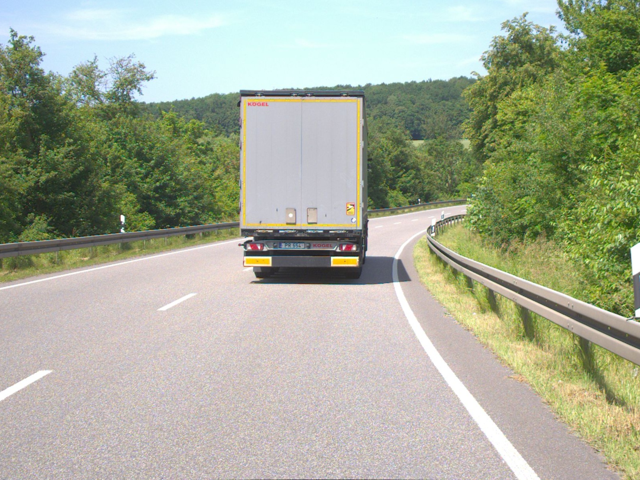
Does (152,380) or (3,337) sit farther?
(3,337)

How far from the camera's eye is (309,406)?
1070 centimetres

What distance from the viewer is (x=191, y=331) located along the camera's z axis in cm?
1739

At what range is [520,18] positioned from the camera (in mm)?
71261

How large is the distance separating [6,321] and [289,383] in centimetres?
751

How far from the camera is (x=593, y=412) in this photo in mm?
10051

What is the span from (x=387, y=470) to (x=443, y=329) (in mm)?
9809

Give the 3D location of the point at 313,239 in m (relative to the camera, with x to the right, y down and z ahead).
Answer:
(-0.15, -0.02, 30.69)

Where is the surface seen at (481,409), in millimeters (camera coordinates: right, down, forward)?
(1262, 1313, 10725)

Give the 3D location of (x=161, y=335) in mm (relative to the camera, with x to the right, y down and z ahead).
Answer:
(-1941, 1165, 16823)

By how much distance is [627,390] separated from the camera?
12.0 metres

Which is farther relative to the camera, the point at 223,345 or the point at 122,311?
the point at 122,311

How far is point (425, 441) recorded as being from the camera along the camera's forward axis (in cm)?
925

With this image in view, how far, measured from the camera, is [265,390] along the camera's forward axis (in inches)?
461

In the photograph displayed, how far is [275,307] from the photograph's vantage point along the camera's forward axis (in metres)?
21.7

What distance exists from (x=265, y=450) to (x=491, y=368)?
16.9 feet

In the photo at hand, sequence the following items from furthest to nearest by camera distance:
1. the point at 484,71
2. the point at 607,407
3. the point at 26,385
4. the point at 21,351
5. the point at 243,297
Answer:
the point at 484,71, the point at 243,297, the point at 21,351, the point at 26,385, the point at 607,407

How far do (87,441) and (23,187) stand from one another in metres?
36.1

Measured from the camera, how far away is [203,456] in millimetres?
8524

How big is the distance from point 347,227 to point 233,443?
18233mm

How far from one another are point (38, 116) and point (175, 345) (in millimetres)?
32631

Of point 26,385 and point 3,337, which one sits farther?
point 3,337

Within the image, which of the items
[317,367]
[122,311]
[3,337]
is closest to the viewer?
[317,367]
